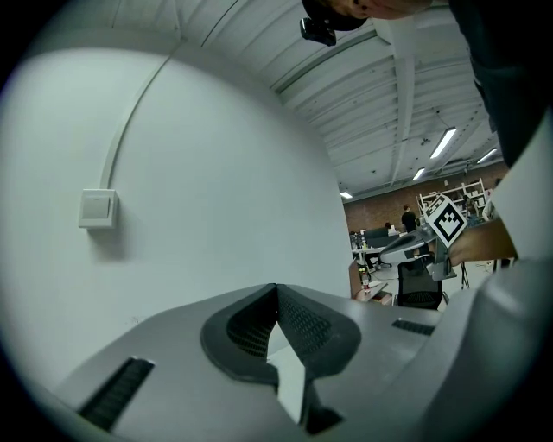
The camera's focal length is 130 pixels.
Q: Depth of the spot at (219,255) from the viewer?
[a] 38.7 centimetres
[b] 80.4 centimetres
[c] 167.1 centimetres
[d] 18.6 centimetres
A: a
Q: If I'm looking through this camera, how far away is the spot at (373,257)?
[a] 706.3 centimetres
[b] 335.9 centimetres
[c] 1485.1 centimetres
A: b
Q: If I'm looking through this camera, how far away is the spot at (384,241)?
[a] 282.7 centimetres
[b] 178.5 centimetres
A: a
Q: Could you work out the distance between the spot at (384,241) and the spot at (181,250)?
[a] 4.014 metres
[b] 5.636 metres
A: a
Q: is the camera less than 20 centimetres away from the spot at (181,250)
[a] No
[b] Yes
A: a
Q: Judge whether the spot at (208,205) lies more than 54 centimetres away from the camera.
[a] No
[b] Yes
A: a
